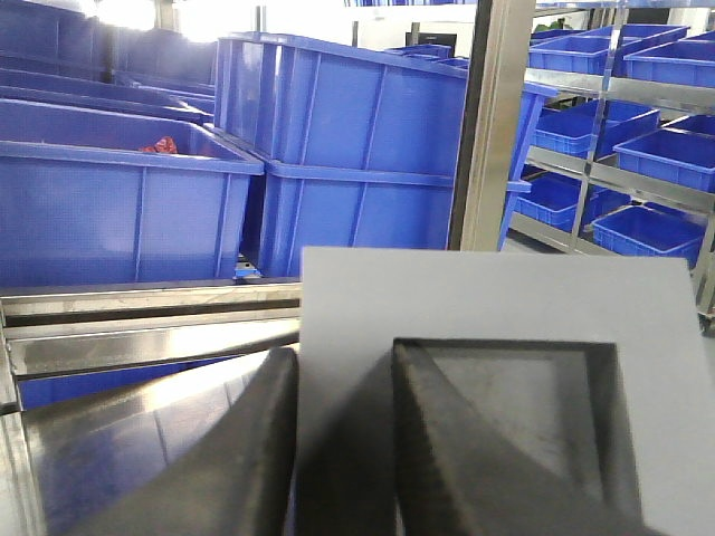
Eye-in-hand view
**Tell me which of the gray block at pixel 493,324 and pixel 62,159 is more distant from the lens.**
pixel 62,159

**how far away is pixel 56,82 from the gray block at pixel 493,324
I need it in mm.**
1212

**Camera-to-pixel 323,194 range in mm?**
769

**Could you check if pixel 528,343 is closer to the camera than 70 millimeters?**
No.

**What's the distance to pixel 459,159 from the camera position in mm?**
770

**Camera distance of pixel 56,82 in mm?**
1115

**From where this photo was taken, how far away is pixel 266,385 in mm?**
96

